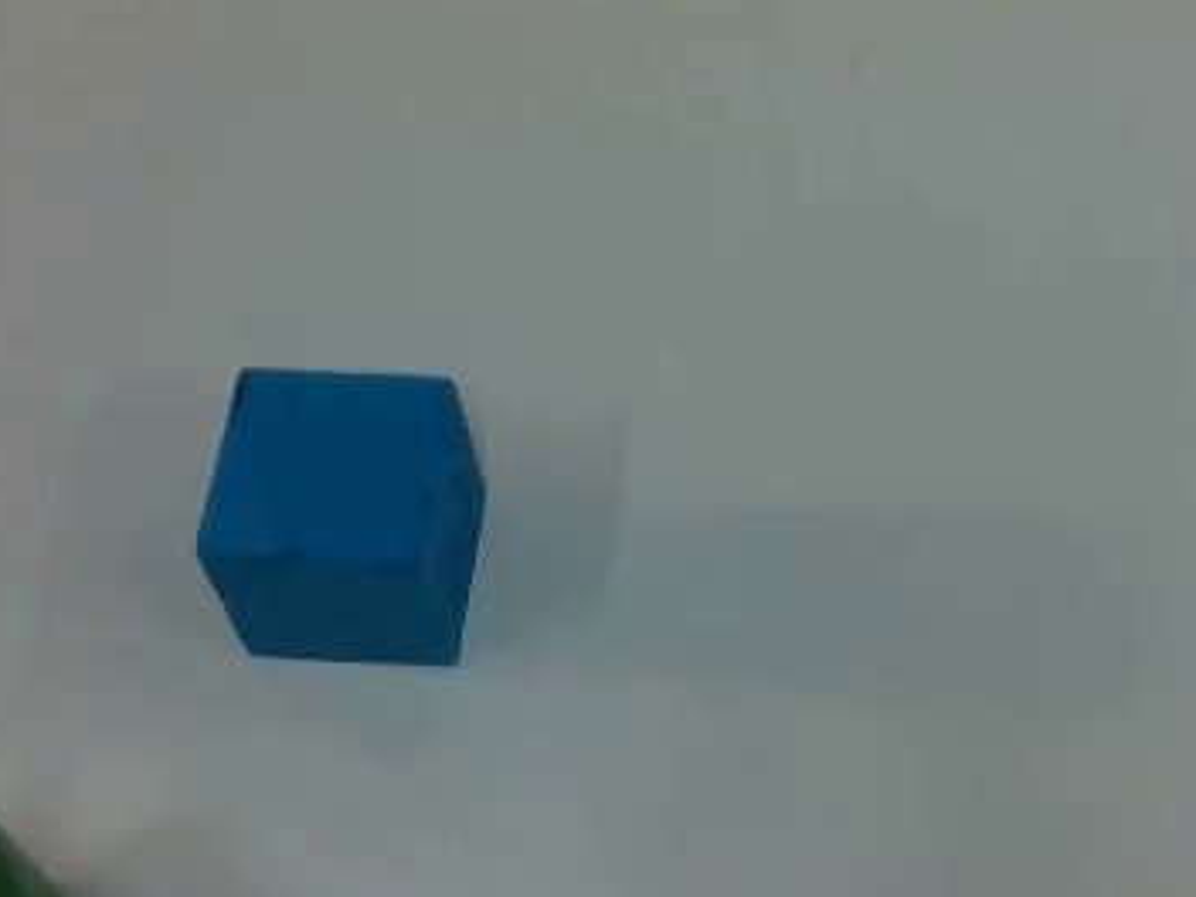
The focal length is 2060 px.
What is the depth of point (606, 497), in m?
0.506
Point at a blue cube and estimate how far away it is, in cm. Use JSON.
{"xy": [344, 514], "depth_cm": 44.6}
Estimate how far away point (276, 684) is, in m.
0.485
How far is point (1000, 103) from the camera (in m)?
0.560
